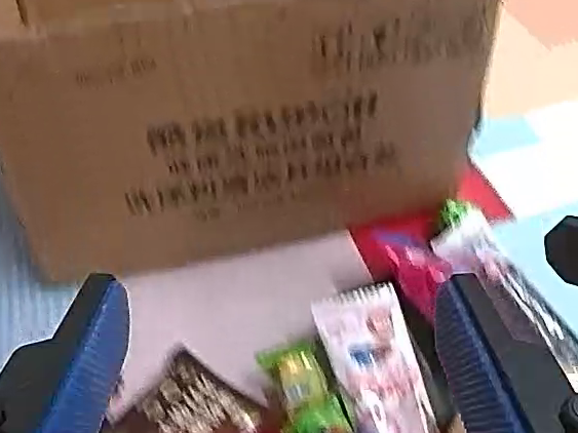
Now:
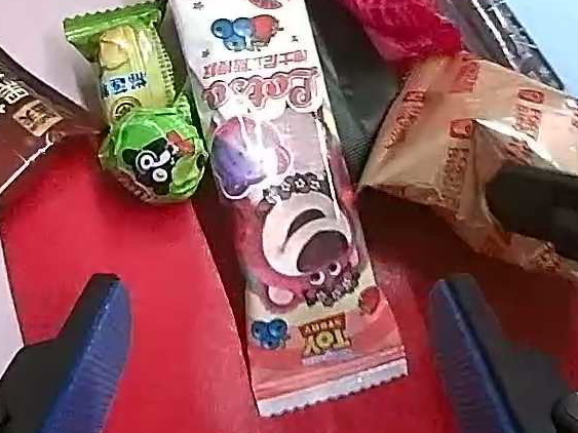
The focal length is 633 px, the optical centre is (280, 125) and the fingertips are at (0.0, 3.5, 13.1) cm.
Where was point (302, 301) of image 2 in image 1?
out of view
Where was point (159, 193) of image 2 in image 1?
out of view
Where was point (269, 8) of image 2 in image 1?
[384, 336]
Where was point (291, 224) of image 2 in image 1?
out of view
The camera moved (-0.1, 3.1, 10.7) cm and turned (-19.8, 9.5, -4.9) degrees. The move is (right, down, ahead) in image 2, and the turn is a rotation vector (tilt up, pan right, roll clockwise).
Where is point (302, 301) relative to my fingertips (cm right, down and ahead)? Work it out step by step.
Same point in image 1: out of view, so can't triangulate
Depth by eye: about 14.7 cm
Right of the camera = (x - centre x) * depth / focal length = (302 - 280) * 14.7 / 633 = 0.5 cm
Down from the camera = (y - centre y) * depth / focal length = (301 - 125) * 14.7 / 633 = 4.1 cm
Offset = (right, down, depth) - fingertips = (0.5, 4.1, 14.7) - (0.0, 3.5, 13.1) = (0.5, 0.6, 1.6) cm
Between the fingers? maybe
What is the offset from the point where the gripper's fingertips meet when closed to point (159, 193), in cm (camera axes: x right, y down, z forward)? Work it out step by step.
Same point in image 1: out of view, so can't triangulate
Depth by eye: about 15.1 cm
Right of the camera = (x - centre x) * depth / focal length = (159 - 280) * 15.1 / 633 = -2.9 cm
Down from the camera = (y - centre y) * depth / focal length = (193 - 125) * 15.1 / 633 = 1.6 cm
Offset = (right, down, depth) - fingertips = (-2.9, 1.6, 15.1) - (0.0, 3.5, 13.1) = (-2.9, -1.9, 2.0) cm
Between the fingers? no
